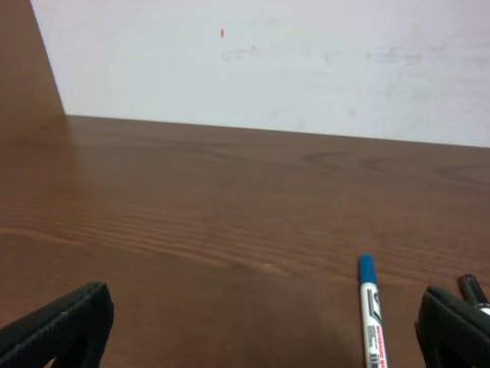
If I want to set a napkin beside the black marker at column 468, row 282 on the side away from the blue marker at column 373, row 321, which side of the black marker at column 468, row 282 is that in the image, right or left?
Right

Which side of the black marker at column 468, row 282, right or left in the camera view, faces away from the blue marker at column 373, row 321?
Right

